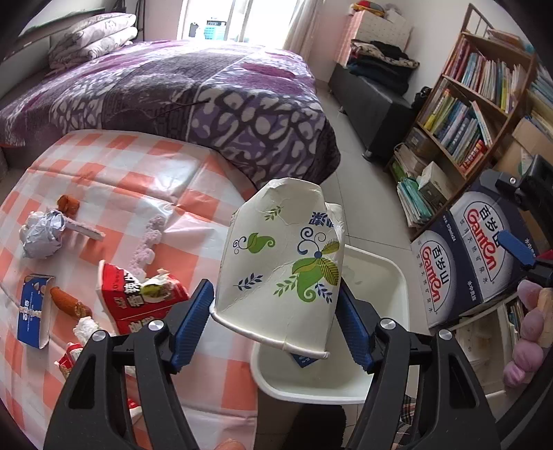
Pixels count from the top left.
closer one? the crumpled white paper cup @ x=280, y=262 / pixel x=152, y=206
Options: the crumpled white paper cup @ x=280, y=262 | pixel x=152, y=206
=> the crumpled white paper cup @ x=280, y=262
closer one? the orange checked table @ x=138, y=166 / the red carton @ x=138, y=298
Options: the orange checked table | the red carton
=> the red carton
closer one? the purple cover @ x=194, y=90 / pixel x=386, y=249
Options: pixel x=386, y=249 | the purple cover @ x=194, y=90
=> the purple cover @ x=194, y=90
